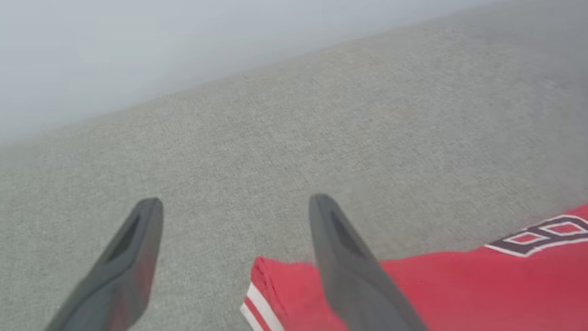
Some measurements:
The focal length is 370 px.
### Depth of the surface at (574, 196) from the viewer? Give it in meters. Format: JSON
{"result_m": 0.274}

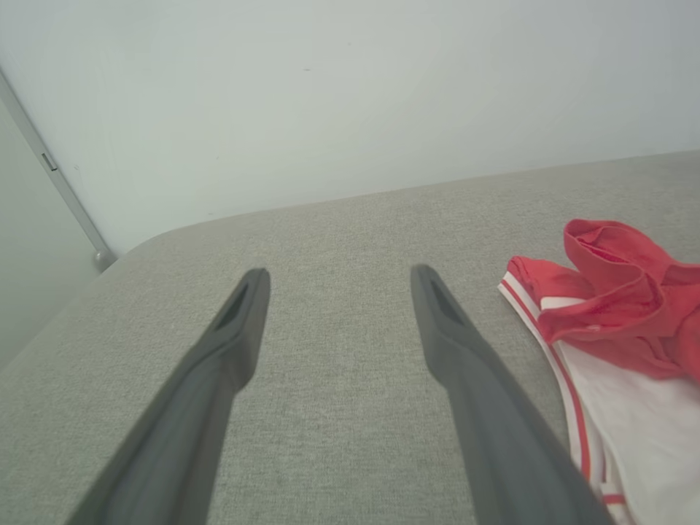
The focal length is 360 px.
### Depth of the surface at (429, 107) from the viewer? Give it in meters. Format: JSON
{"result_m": 0.607}

